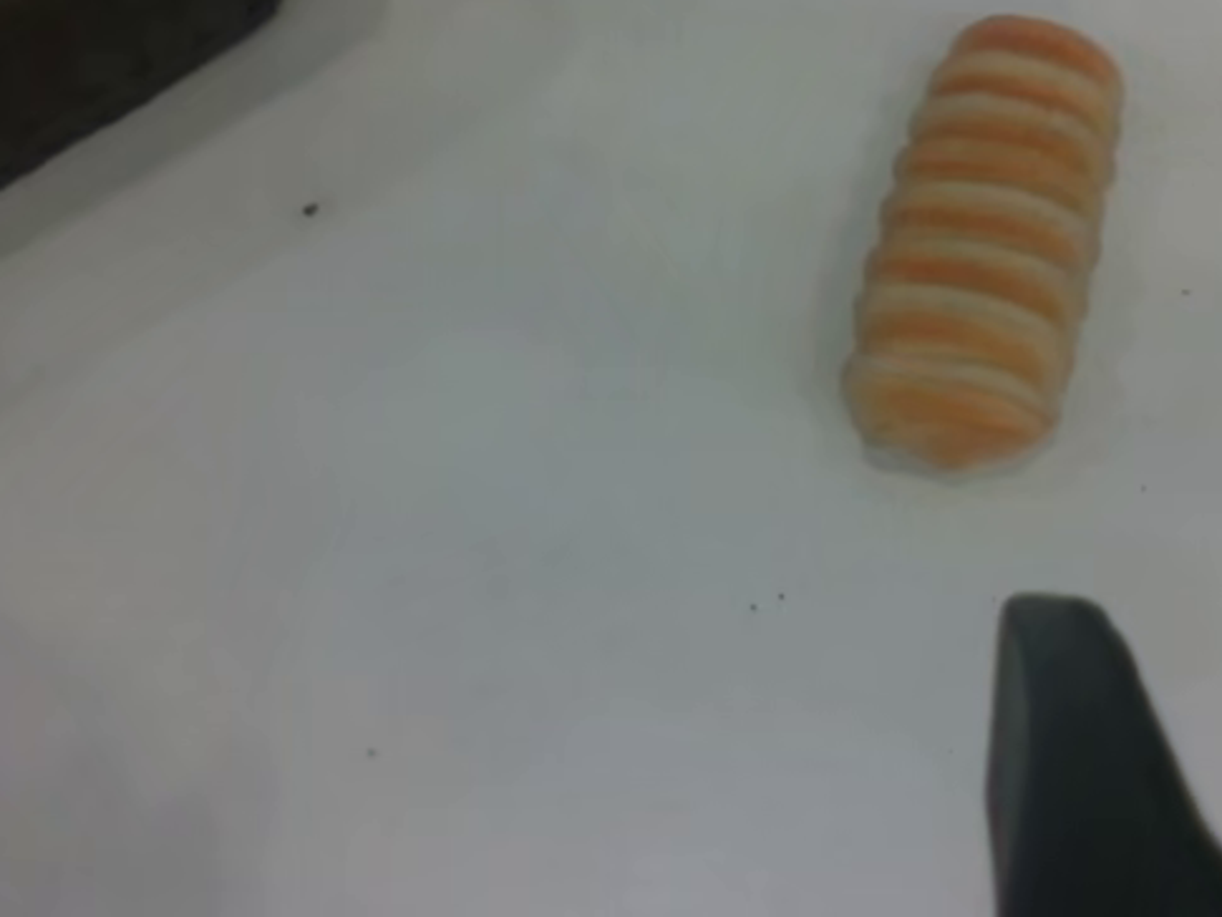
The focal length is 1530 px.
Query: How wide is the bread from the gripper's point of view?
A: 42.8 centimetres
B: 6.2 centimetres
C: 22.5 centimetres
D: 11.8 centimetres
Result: B
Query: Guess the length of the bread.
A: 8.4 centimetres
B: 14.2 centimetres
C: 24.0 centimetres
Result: B
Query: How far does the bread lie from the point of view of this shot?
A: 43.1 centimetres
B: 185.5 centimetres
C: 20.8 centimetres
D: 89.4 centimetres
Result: A
